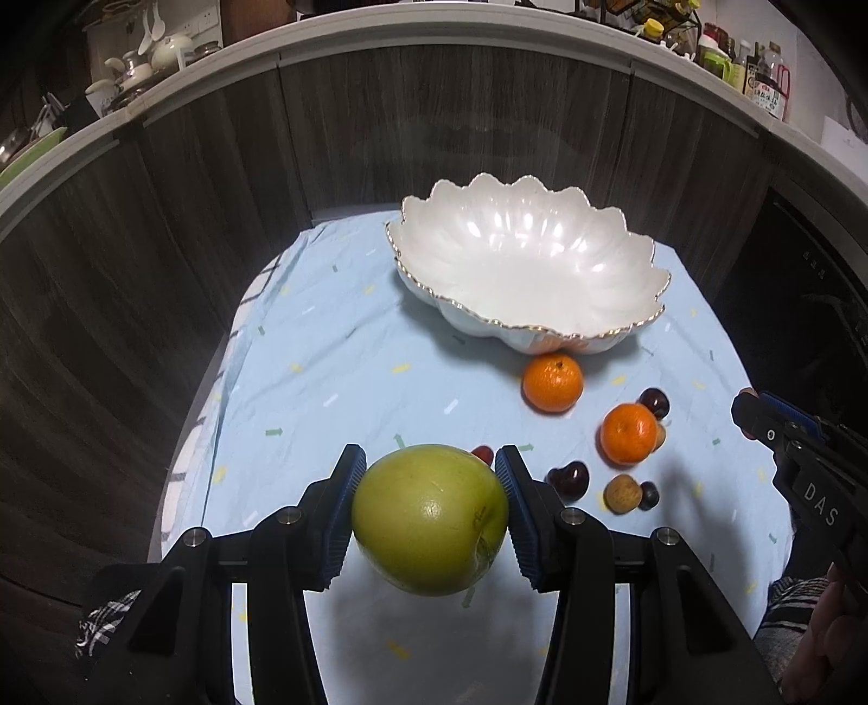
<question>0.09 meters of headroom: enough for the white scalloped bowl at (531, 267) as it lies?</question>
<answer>yes</answer>
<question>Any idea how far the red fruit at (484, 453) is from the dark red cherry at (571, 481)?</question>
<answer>0.063 meters</answer>
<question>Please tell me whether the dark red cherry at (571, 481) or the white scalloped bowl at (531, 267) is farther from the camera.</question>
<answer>the white scalloped bowl</answer>
